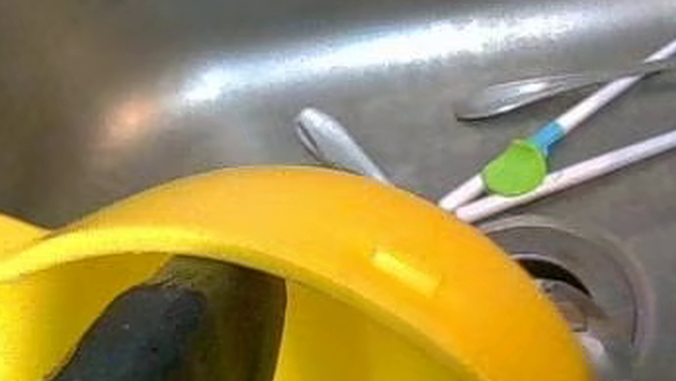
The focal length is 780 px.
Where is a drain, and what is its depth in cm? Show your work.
Position in the image: (563, 253)
Edges: (522, 217), (653, 320)
Apparent size = √((653 - 522)² + (320 - 217)²) = 167 px
Actual size ≈ 6.5 cm
Distance from the camera = focal length × actual size / apparent size = 780 × 6.5 / 167 = 30.4 cm
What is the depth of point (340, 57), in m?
0.351
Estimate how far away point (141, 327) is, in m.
0.072
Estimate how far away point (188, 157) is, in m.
0.346
